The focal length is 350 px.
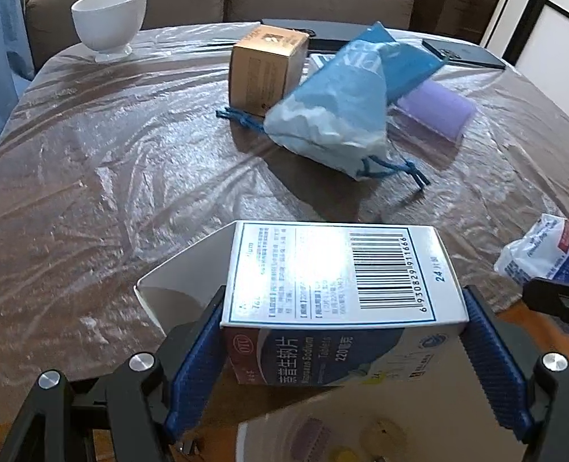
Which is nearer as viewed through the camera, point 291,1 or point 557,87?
point 557,87

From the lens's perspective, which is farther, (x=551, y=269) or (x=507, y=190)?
(x=507, y=190)

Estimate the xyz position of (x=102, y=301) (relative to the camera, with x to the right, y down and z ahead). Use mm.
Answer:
(-97, 37, 163)

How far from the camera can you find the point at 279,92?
246 mm

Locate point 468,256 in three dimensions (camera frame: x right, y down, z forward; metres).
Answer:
(0.115, 0.018, 0.200)

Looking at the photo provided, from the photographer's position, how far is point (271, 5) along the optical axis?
53.12 inches

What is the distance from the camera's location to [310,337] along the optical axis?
0.095 m

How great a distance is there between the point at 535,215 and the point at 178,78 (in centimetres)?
33.7

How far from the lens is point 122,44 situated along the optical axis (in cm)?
30.6

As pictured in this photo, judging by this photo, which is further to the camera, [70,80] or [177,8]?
[177,8]

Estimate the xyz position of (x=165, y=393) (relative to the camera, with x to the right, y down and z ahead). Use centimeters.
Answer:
(-2.9, 3.8, 7.2)

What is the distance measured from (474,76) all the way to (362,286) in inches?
16.56

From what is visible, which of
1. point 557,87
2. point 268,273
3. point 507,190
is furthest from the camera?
point 557,87

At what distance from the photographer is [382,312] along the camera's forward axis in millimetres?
95

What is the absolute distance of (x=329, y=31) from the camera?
0.365 m

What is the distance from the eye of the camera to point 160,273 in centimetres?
10.7

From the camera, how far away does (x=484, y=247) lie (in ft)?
0.675

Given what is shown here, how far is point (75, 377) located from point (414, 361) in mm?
152

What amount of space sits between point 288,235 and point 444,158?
0.668 feet

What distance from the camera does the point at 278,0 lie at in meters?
1.336

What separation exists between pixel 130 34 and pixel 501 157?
393 millimetres

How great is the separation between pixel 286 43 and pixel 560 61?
3.841 feet

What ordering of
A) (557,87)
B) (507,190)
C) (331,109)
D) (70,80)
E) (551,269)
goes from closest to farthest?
(551,269) < (331,109) < (507,190) < (70,80) < (557,87)
